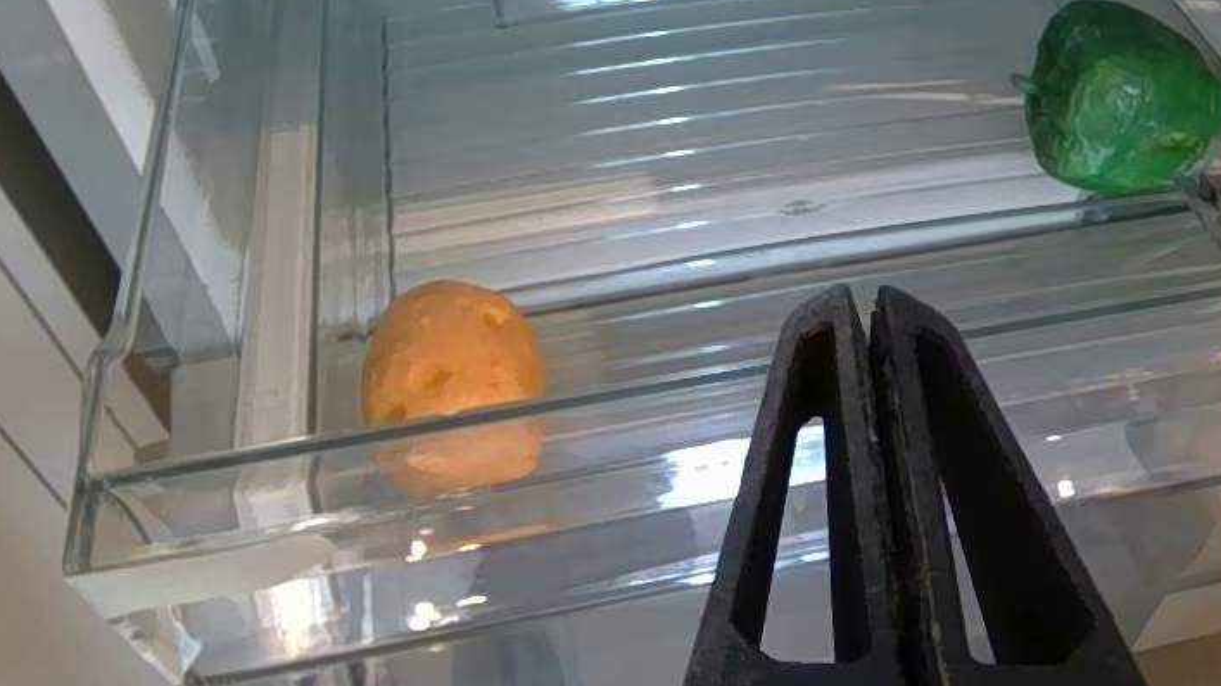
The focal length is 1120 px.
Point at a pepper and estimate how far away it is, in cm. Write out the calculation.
Location: (1125, 95)
Endpoints: (1035, 55), (1205, 158)
Size in pixels = sqrt((1205 - 1035)**2 + (158 - 55)**2) = 199 px
True size ~ 8.7 cm
Distance = focal length * true size / size in pixels = 1120 * 8.7 / 199 = 49.0 cm
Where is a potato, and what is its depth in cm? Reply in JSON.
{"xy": [451, 358], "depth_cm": 36.2}
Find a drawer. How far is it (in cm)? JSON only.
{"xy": [1090, 339], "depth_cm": 29.4}
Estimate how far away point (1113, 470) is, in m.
0.33
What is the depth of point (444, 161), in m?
0.52
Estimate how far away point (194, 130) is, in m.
0.38
